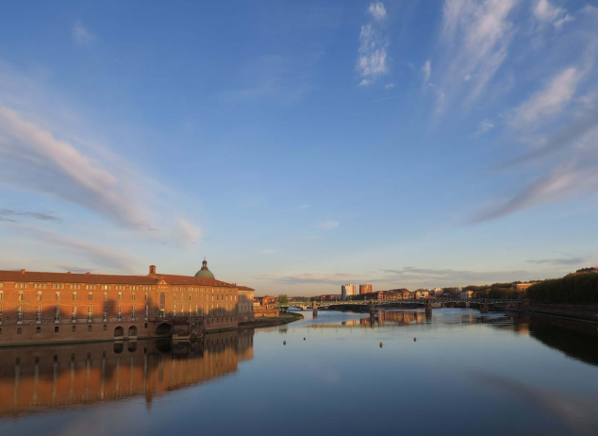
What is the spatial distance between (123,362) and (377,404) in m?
43.8

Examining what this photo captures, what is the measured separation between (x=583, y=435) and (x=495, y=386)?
17350 millimetres

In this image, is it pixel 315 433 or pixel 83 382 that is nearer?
pixel 315 433

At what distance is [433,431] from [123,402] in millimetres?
31784

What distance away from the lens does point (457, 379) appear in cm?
5388

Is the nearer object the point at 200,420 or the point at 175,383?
the point at 200,420

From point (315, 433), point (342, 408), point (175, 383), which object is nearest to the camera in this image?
point (315, 433)

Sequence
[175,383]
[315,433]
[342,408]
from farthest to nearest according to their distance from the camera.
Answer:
1. [175,383]
2. [342,408]
3. [315,433]

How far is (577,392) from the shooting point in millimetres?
46060

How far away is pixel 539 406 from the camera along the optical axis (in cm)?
4090

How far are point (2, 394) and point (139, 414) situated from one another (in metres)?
19.6

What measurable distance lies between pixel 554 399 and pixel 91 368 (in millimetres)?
61199

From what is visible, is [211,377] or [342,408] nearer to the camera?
[342,408]

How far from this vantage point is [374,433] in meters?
34.1

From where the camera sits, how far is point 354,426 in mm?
36074

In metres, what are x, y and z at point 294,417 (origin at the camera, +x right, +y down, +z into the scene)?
(-0.40, 19.08, 38.87)

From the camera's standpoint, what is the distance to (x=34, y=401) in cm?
4377

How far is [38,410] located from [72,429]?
8.58 meters

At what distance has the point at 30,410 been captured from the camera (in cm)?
4041

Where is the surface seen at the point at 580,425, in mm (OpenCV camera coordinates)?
(24380, 17951, 35257)

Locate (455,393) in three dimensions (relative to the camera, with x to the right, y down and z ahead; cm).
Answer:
(1798, 2018, 4692)

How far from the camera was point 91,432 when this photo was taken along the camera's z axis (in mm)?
34582

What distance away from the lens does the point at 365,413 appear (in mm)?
39290
